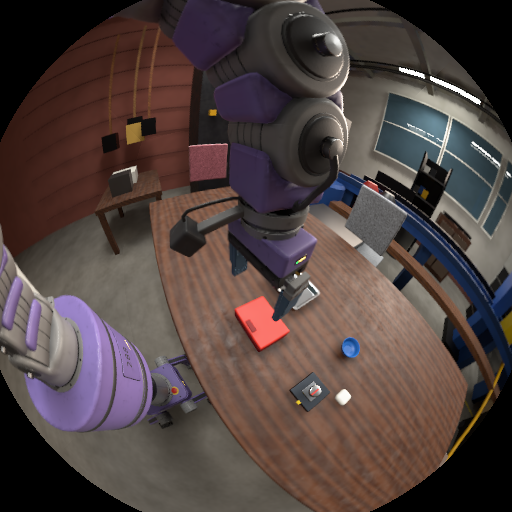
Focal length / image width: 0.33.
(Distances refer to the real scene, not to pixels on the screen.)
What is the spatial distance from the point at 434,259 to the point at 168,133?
19.747 ft

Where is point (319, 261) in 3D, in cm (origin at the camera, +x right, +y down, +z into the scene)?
(36.5, 3.2, 92.4)

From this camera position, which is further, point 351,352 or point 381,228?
point 381,228

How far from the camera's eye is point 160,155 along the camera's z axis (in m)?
2.565

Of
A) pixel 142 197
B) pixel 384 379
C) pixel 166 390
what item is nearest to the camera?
pixel 384 379

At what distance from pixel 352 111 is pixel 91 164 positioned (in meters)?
6.846

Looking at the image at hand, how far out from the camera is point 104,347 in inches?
7.99

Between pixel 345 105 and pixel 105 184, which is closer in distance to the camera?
pixel 105 184

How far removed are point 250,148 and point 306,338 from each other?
2.170ft

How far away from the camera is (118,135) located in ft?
5.516

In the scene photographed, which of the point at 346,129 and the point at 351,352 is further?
the point at 351,352

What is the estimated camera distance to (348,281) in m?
0.835

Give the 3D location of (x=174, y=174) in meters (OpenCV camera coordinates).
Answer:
(-1.719, -1.719, 2.990)

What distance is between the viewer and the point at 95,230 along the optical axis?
6.434 ft

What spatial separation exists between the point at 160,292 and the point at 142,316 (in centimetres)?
31.0

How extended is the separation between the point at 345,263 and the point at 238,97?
3.443 feet

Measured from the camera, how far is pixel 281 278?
0.162 m

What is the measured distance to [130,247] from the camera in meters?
1.817

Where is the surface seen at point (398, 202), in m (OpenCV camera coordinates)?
(2.015, -0.757, 1.703)

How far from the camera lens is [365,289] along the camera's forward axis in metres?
0.804

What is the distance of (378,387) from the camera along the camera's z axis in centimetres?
41.3

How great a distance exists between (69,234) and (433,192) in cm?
749.4

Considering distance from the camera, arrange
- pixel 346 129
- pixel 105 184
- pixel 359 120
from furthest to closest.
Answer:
1. pixel 359 120
2. pixel 105 184
3. pixel 346 129
